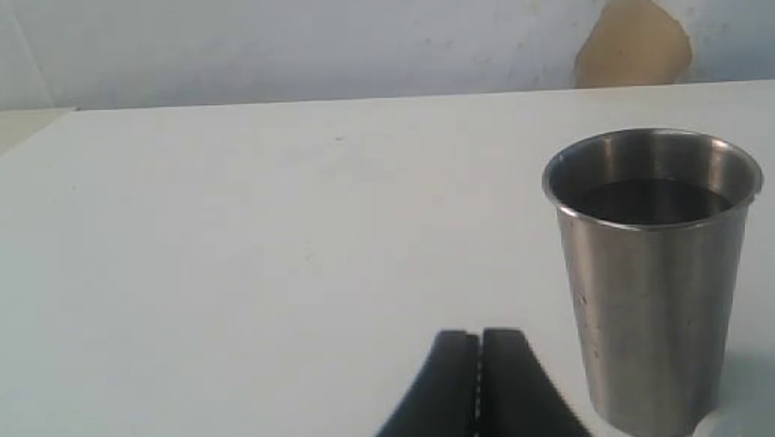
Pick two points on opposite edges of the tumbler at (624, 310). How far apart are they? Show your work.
Physical size ≈ 13.9 cm
Edge pixels: (602, 416), (663, 130)
Size in the image = √((663 - 602)² + (416 - 130)²) = 292 px
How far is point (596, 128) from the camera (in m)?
0.655
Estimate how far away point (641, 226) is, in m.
0.279
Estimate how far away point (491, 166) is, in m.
0.612
